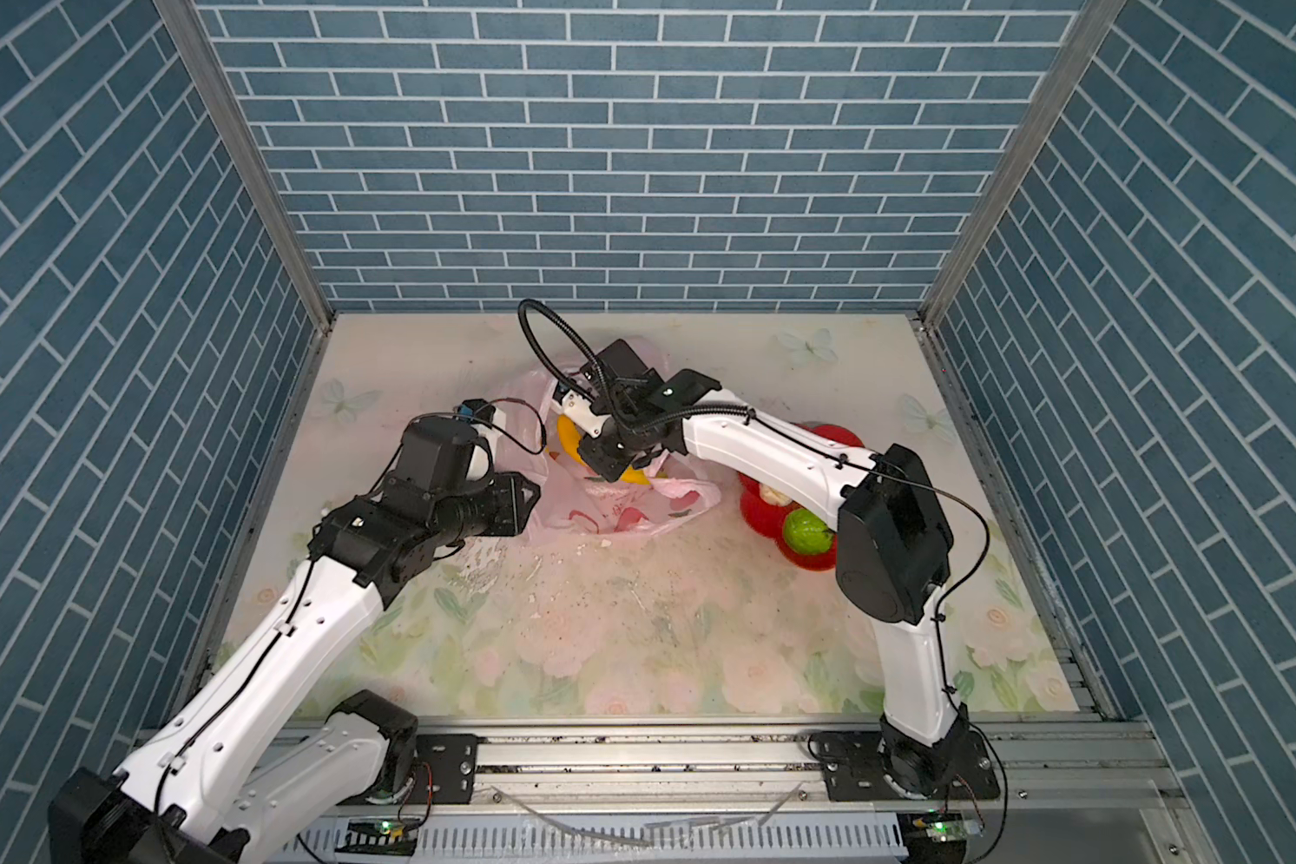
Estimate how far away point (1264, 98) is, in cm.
64.3
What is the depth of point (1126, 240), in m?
0.813
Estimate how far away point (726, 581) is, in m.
0.907
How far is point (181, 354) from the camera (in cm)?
85.2
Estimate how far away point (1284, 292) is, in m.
0.625
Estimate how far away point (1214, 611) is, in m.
0.696
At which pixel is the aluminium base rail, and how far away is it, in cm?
(1044, 768), 77.2 cm
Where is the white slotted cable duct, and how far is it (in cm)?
(440, 838), 71.4 cm
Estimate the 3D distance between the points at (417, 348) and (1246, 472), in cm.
116.0
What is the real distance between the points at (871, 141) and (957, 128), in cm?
13.0
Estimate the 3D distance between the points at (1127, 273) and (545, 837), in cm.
97.9
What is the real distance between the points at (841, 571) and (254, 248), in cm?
99.8
